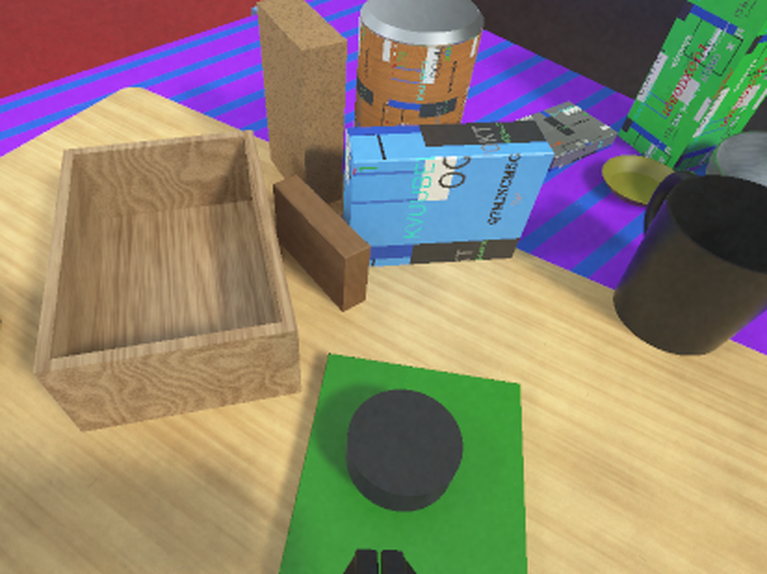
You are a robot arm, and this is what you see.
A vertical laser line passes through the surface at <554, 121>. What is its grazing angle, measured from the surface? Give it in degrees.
About 90°
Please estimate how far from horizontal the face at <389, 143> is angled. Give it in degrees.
About 0°
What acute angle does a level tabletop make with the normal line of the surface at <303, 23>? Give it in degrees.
About 90°
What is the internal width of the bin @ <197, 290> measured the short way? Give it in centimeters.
About 10 cm
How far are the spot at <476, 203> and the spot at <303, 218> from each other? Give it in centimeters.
About 10 cm
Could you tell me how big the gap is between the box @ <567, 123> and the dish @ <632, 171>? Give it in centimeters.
About 2 cm
